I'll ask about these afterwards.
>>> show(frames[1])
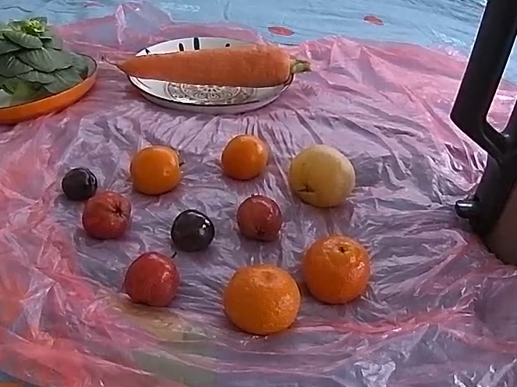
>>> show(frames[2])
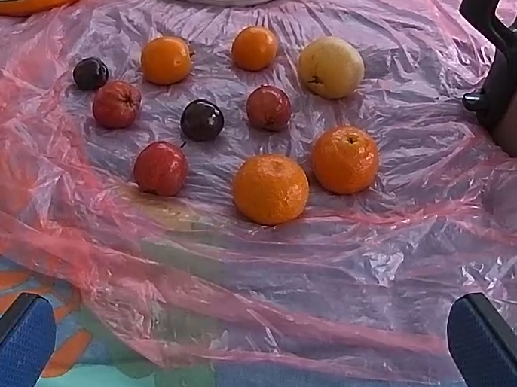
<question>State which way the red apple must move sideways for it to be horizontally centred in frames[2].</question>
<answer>Right.</answer>
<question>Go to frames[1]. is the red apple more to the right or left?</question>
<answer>Left.</answer>
